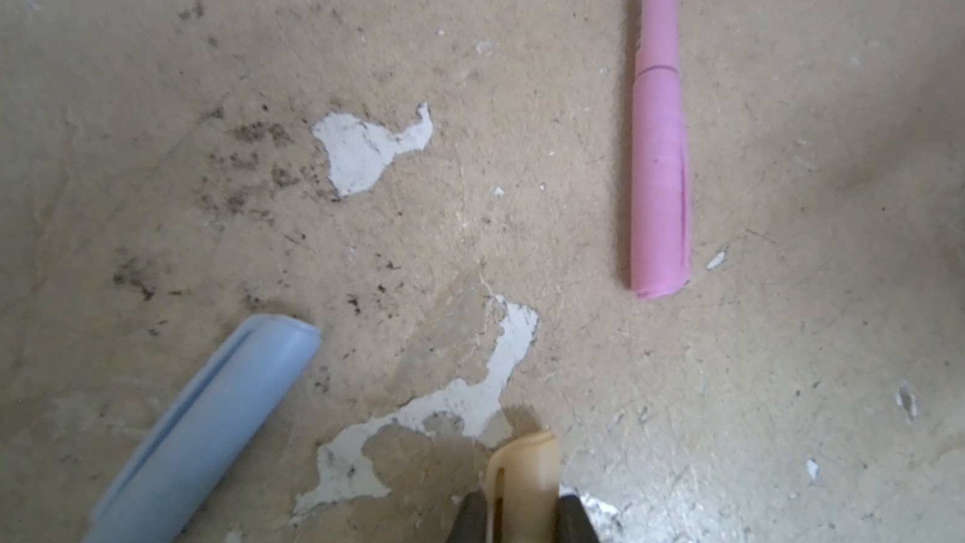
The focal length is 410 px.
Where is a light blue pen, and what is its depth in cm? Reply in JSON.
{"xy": [182, 458], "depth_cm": 8.1}
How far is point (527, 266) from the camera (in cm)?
10.9
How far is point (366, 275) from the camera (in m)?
0.10
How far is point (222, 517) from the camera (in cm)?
9.0
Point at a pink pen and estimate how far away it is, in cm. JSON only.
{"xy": [660, 221], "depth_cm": 10.5}
